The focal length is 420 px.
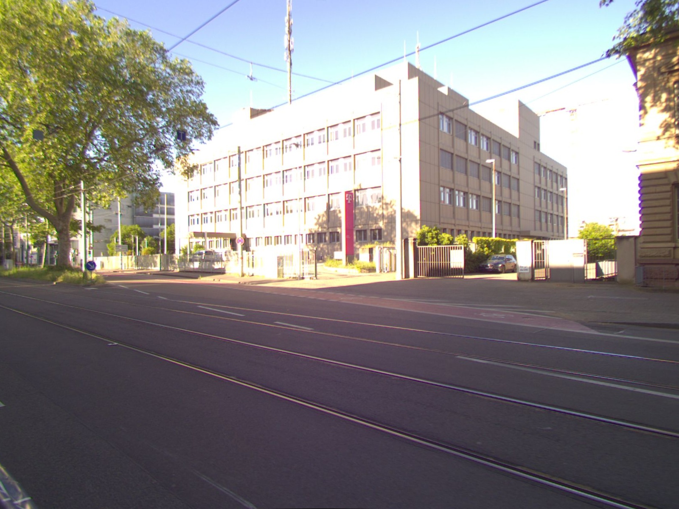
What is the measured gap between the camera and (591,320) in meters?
10.3

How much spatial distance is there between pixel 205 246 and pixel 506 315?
5997cm

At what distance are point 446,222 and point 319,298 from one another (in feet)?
139

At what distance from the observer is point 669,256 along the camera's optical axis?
17.9 m

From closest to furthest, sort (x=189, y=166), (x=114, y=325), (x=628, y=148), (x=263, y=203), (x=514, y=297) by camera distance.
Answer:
(x=114, y=325), (x=514, y=297), (x=628, y=148), (x=189, y=166), (x=263, y=203)

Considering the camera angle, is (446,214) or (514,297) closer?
(514,297)

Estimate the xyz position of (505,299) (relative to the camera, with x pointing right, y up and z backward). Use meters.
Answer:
(5.72, -1.52, -14.87)

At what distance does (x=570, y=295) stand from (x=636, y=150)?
8502 mm

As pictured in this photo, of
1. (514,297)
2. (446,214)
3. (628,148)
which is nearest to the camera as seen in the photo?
(514,297)

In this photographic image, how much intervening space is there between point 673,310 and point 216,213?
7385cm

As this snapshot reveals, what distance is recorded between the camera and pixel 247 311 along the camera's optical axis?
1199 centimetres

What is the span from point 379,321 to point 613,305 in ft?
25.5

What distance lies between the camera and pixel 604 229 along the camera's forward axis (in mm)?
75883

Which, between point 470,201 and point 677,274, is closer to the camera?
point 677,274

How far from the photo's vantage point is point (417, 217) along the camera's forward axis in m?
50.3

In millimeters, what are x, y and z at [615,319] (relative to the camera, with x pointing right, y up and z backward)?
(6427, -1473, -10142)

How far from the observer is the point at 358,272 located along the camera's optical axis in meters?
32.9

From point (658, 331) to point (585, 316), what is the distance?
2.71 m

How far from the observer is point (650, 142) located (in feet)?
60.0

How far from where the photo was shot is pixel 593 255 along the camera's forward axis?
65.4 ft

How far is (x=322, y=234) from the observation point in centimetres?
6045

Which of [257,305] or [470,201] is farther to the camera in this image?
[470,201]

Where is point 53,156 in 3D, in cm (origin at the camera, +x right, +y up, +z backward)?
(-1887, 627, -2718)
